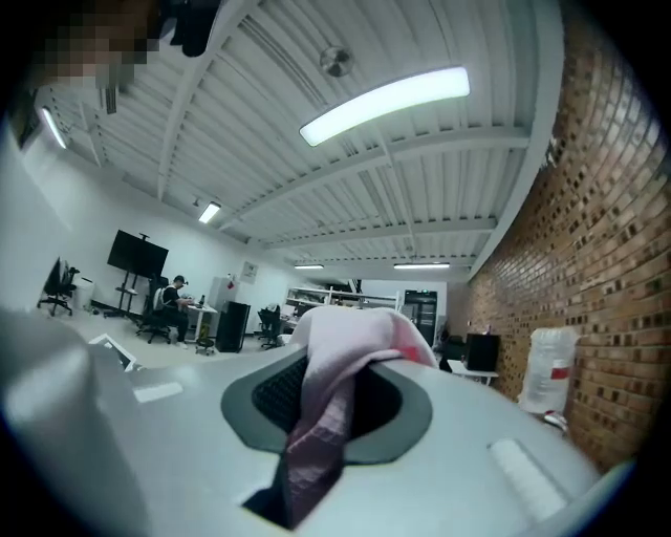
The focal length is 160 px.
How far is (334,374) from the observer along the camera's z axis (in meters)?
0.073

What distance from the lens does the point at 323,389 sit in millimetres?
71

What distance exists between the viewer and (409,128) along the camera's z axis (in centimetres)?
127.9

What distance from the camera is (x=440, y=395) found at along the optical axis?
1.82 inches

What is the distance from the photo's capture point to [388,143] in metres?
1.512

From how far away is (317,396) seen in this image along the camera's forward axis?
0.070 meters

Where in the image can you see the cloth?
(361,325)

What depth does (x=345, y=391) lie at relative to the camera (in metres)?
0.073
